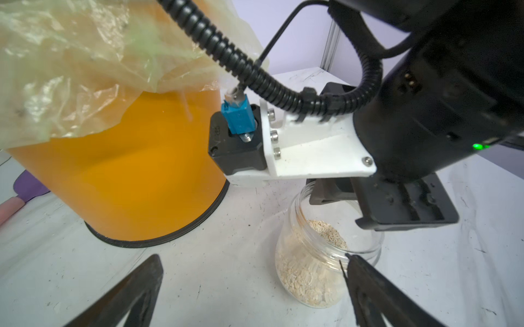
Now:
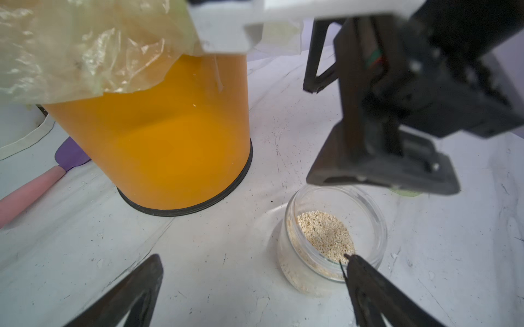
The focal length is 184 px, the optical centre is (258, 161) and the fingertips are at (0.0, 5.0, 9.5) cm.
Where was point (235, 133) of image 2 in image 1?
[209, 158]
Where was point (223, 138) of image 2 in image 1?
[195, 166]
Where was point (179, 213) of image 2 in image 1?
[150, 243]
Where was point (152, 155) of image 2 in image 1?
[117, 187]
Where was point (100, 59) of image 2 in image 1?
[46, 106]
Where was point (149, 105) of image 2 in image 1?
[111, 139]
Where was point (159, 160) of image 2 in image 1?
[126, 192]
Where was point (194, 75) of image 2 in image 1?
[160, 109]
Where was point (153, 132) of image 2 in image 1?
[117, 164]
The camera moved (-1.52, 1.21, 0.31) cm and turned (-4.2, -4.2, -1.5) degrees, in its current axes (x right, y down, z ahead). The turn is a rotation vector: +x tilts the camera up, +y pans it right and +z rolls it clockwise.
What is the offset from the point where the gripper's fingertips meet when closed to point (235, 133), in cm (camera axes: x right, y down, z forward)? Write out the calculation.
Match in image 1: (209, 158)
Lens distortion: small
Without the rotation = (209, 158) rotated by (4.2, 4.2, 1.5) degrees = (223, 144)
Shift in x = 223 - 235 = -12 px
Pixels from centre = 223 - 258 = -35 px
Depth = (focal length * move right - pixels from centre * move ahead) / shift = (184 * (-1.52) - (-35) * 0.31) / (-12) = (-279.68 - (-10.85)) / (-12) = -268.83 / (-12) = 22.4 cm
Right of the camera ≈ -2.7 cm
Down from the camera ≈ -3.1 cm
From the fingertips = (right, down, depth) - fingertips = (-2.7, -3.1, 22.4) - (0.0, 5.0, 9.5) = (-2.7, -8.1, 12.9) cm
Is that point where the fingertips would close? no
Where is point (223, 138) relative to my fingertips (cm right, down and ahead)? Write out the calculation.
Match in image 1: (195, 166)
Lens distortion: small, but non-square pixels can throw off triangulation
Estimated depth ≈ 21.4 cm
Right of the camera ≈ -4.0 cm
Down from the camera ≈ -2.4 cm
From the fingertips = (right, down, depth) - fingertips = (-4.0, -2.4, 21.4) - (0.0, 5.0, 9.5) = (-4.0, -7.4, 11.9) cm
Is that point where the fingertips would close? no
